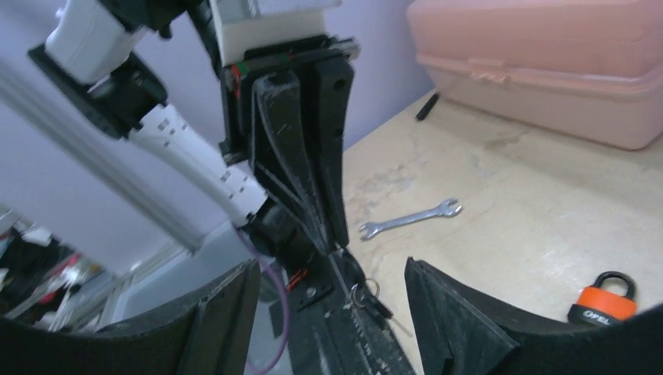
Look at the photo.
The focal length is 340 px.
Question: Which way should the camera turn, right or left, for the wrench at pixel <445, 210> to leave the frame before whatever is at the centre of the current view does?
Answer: left

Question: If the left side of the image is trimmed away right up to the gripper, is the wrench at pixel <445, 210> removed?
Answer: no

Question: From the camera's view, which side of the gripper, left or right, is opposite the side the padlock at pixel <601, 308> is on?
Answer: left

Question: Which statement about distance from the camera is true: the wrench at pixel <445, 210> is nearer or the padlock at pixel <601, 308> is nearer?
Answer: the padlock is nearer

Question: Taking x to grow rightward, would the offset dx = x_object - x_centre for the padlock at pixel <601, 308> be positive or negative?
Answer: positive

